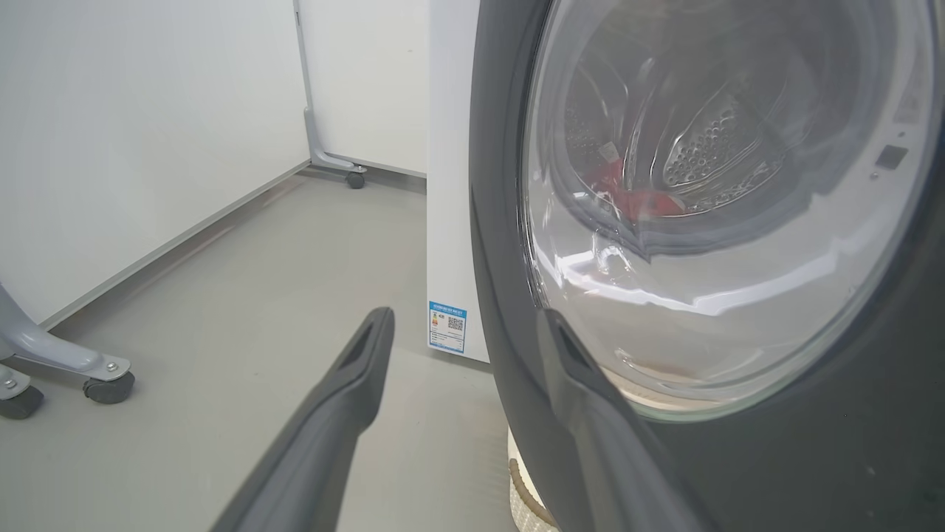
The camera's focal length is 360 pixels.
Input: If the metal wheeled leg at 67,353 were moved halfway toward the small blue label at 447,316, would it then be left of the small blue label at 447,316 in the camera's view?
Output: Yes.
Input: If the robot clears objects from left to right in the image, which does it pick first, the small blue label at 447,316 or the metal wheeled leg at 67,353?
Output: The metal wheeled leg.
